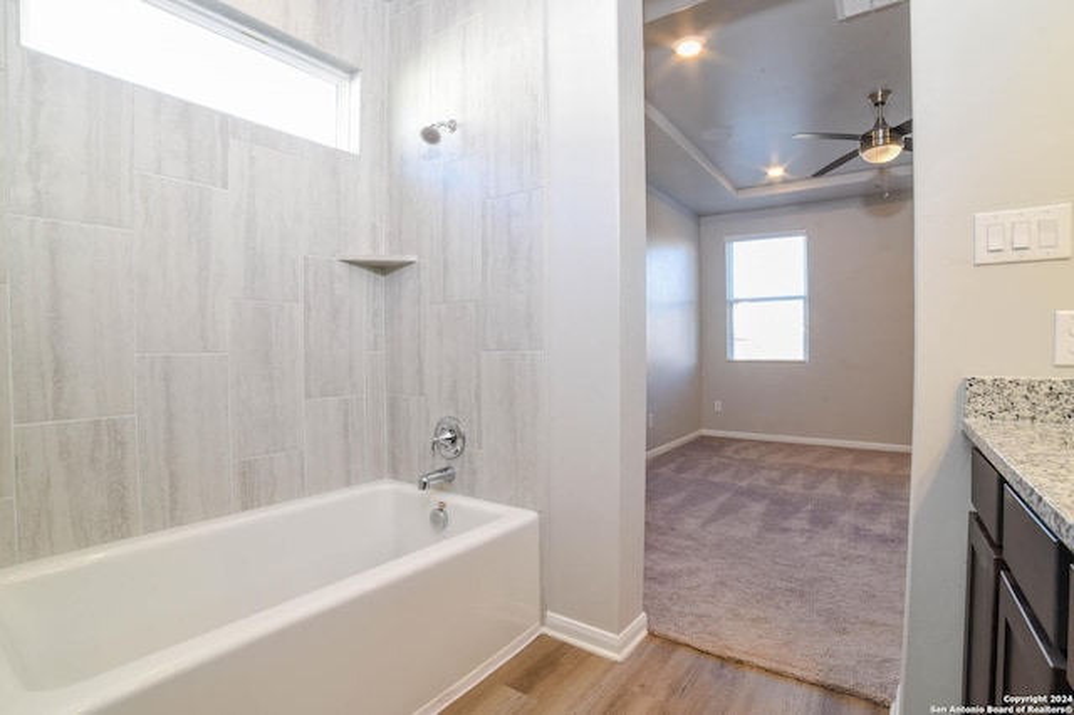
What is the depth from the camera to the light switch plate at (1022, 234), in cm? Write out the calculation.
Edges: (973, 237), (1071, 231)
Real size across the line of sight ≈ 22.4 cm
Size in pixels = √((1071 − 973)² + (237 − 231)²) = 98 px
Focal length ≈ 510 px
Depth = focal length × real size / size in pixels = 510 × 22.4 / 98 = 116.6 cm
